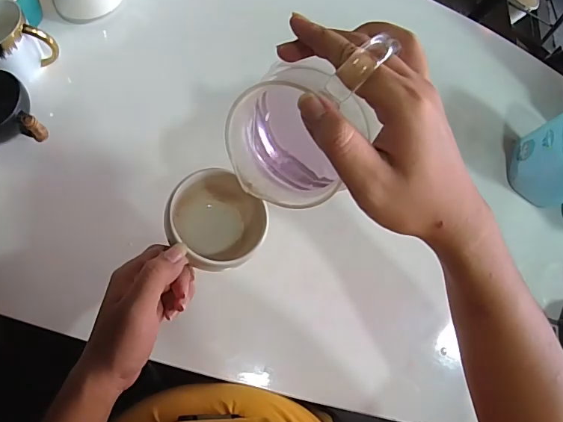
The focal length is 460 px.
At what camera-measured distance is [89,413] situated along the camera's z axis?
0.295m

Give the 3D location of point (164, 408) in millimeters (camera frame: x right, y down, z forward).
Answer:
(-109, 187, 397)

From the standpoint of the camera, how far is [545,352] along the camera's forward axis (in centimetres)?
27.7

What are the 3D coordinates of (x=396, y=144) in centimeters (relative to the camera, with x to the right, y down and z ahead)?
(6.0, -3.5, 23.3)

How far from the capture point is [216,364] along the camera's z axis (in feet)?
1.502

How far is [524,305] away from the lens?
274 millimetres

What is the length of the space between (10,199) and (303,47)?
0.389 m

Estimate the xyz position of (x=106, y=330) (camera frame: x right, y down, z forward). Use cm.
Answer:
(-12.3, 8.3, 30.0)

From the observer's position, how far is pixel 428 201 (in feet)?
0.788

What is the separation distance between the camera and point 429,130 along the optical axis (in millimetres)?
231

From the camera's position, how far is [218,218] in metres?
0.394

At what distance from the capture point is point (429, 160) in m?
0.233

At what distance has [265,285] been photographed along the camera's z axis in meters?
0.482
